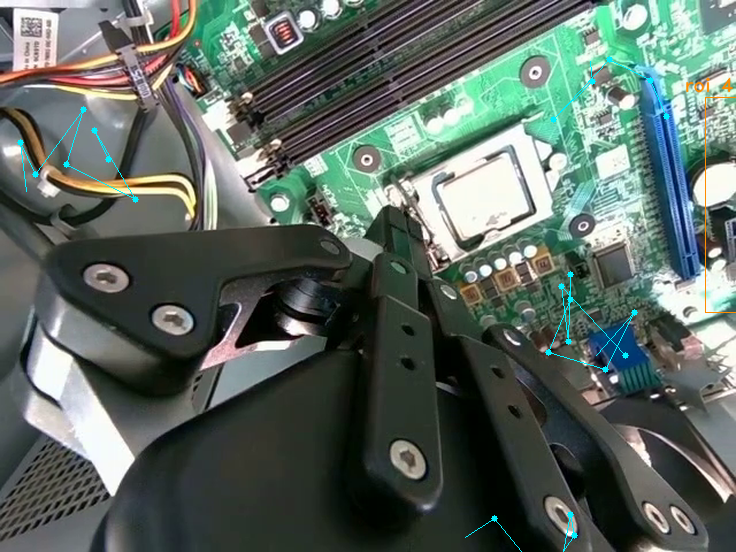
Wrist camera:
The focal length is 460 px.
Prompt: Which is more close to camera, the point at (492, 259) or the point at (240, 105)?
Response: the point at (240, 105)

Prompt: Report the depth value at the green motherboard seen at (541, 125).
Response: roughly 18.8 centimetres

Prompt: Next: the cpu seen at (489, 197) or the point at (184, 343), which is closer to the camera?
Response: the point at (184, 343)

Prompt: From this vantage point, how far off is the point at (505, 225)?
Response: roughly 20.4 centimetres

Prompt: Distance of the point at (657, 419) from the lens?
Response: roughly 18.4 centimetres

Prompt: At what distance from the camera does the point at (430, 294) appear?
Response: roughly 12.5 centimetres

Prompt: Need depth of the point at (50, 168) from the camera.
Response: roughly 14.8 centimetres

